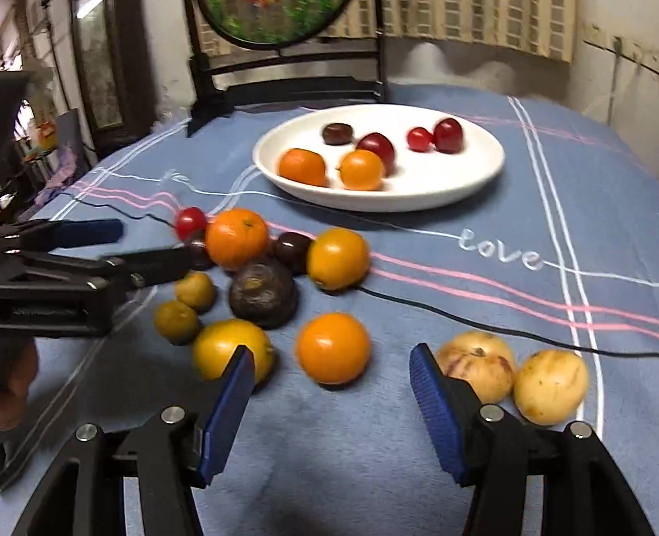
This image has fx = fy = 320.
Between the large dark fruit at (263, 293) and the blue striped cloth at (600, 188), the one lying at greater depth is the blue striped cloth.
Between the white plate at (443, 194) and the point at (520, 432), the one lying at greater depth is the white plate at (443, 194).
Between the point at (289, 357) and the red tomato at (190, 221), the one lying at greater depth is the red tomato at (190, 221).
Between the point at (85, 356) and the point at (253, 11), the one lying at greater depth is the point at (253, 11).
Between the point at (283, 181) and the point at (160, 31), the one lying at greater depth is the point at (160, 31).
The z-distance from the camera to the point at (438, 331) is 17 cm.
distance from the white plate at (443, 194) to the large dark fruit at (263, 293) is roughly 14 cm
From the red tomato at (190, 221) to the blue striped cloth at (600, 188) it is 41 cm.
